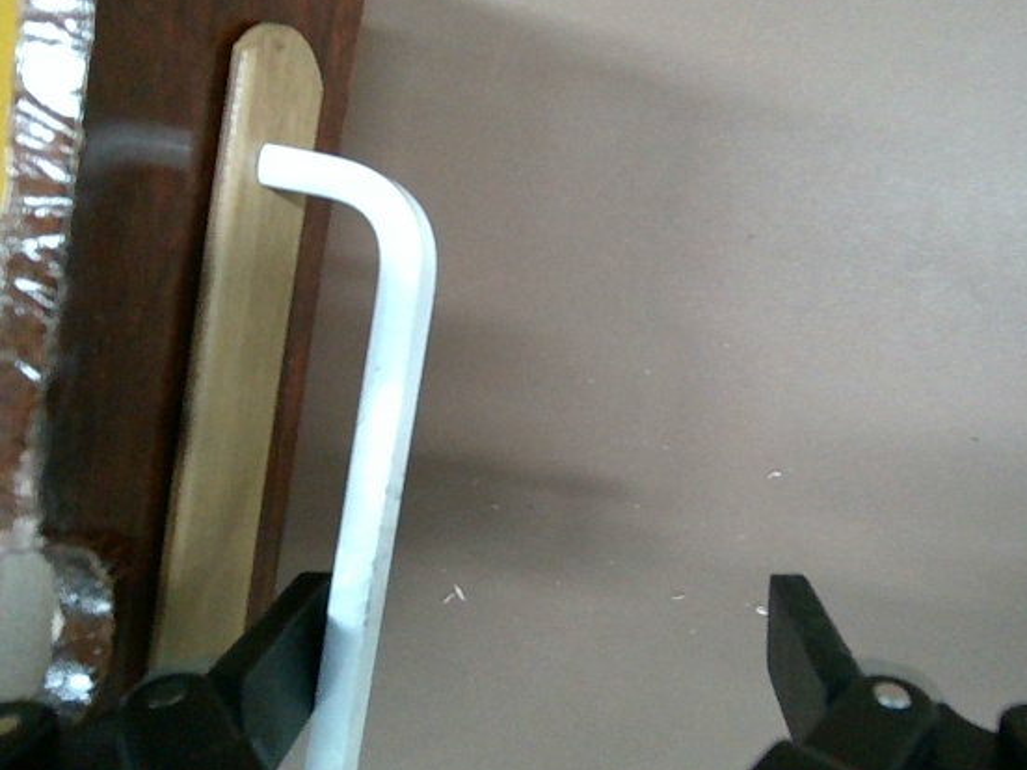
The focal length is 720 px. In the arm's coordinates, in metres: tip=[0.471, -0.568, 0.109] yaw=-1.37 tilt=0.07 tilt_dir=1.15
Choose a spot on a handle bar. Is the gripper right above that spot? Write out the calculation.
Handle bar: at (380, 441)
Spot straight below the gripper: (592, 484)
Error right in the image ≈ -0.025 m
Error up in the image ≈ 0.047 m
Image right, in the arm's axes = (cos(yaw), sin(yaw)) = (cos(-1.37), sin(-1.37)) = (0.199, -0.980)
Image up, in the arm's axes = (-sin(yaw), cos(yaw)) = (0.980, 0.199)
Move = error right * image right + error up * image up = -0.025 * (0.199, -0.980) + 0.047 * (0.980, 0.199) = (0.041, 0.034) m
Target = tip + move = (0.471, -0.568) + (0.041, 0.034) = (0.512, -0.534) m
Distance to move = sqrt(0.041^2 + 0.034^2) = 0.053 m
Lined up (within 0.02 m)? 0.053 >= 0.02, so no
